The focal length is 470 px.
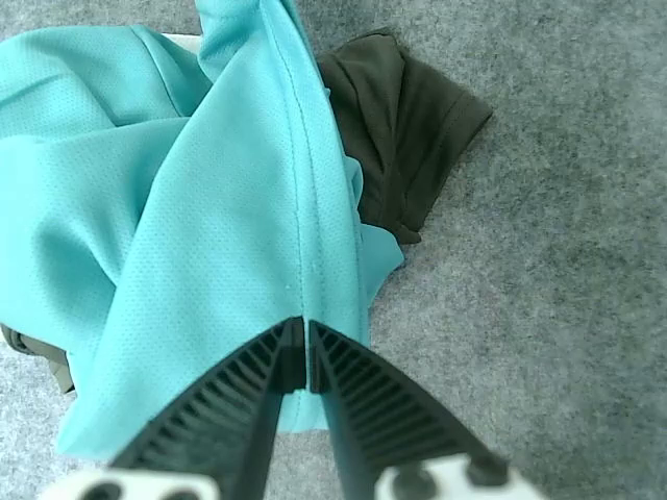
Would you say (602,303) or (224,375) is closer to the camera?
(224,375)

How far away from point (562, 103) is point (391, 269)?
13.4 cm

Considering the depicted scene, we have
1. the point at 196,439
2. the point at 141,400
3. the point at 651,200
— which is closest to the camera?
the point at 196,439

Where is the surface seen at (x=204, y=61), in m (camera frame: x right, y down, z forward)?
(-0.052, -0.078, 0.195)

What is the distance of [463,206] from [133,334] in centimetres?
18.4

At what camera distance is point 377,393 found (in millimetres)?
97

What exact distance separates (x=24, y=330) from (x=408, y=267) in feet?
0.59

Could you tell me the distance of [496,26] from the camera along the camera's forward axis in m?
0.25

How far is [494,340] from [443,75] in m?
0.15

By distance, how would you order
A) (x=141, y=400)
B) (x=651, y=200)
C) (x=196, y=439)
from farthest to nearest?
(x=651, y=200)
(x=141, y=400)
(x=196, y=439)

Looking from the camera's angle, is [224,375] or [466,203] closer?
[224,375]

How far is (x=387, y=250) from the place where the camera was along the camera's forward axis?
19.6 cm

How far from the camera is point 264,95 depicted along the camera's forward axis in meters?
0.17

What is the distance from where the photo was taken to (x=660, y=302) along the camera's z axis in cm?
24.5

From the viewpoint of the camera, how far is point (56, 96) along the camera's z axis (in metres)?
0.17

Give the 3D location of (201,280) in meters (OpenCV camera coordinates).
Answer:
(-0.037, 0.009, 0.135)

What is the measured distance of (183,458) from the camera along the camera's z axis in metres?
0.08

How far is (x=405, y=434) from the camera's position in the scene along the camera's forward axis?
0.09 meters

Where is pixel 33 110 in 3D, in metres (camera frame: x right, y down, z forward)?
(-0.105, -0.050, 0.167)

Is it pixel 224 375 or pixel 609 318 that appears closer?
pixel 224 375

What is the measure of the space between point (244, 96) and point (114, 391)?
0.11 metres

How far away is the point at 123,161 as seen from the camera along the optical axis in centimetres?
14.0

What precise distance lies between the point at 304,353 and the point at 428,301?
0.15 m
